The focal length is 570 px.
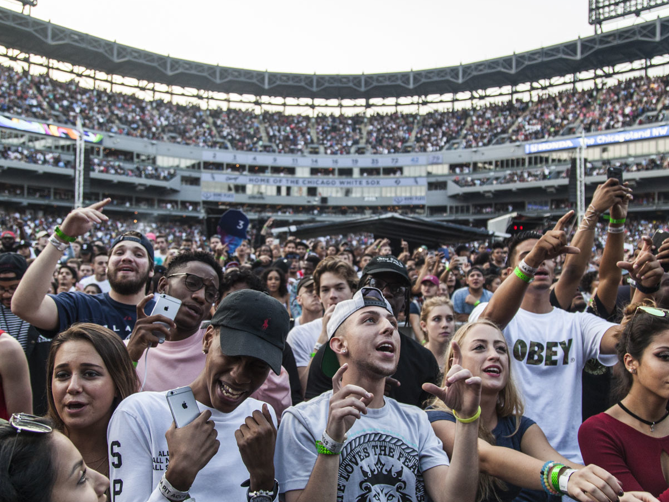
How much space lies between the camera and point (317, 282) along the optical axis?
16.9 feet

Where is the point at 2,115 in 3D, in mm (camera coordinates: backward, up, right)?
(-41724, 9944, -24370)

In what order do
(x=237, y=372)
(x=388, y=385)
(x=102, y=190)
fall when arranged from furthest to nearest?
(x=102, y=190)
(x=388, y=385)
(x=237, y=372)

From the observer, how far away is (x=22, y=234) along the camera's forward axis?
76.7 ft

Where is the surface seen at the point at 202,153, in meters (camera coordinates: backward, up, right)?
(-55.34, 9.37, -12.75)

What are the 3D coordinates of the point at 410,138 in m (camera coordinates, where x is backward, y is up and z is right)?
(-59.33, 11.49, 7.76)

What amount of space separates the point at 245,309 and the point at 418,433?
0.96 metres

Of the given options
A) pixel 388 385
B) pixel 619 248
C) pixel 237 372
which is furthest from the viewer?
pixel 619 248

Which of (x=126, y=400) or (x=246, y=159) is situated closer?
(x=126, y=400)

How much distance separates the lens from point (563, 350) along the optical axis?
12.2 ft

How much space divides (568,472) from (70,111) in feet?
171

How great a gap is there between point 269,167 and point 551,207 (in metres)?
26.9

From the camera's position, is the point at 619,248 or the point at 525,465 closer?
the point at 525,465

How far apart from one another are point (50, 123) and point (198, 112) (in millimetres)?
17388

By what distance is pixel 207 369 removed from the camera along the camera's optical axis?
227cm

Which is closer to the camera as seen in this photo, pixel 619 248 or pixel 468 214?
pixel 619 248

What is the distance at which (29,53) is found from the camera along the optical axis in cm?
4766

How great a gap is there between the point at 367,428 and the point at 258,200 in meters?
55.2

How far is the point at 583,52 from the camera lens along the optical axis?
4672 centimetres

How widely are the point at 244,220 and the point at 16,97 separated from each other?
136 feet

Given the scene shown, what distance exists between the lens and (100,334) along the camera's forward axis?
2.63m

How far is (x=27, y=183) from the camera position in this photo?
148ft

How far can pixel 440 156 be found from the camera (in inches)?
2189
